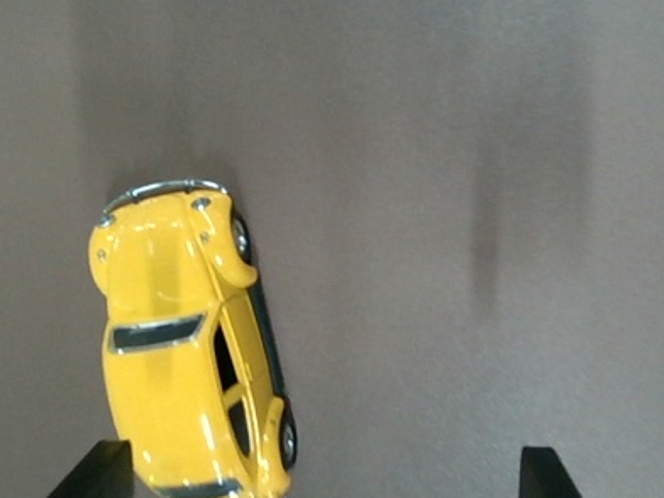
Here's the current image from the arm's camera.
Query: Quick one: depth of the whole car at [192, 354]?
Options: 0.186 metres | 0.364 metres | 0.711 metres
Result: 0.186 metres
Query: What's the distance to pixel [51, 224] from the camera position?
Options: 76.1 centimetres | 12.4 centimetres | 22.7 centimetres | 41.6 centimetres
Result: 22.7 centimetres
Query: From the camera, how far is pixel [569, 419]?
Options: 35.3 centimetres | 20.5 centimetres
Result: 20.5 centimetres
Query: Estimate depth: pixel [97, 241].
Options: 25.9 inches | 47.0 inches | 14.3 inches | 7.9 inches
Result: 7.9 inches
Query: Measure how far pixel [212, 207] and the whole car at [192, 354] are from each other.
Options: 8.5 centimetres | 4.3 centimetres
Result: 4.3 centimetres
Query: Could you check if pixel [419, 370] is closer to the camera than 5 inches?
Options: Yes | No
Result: No
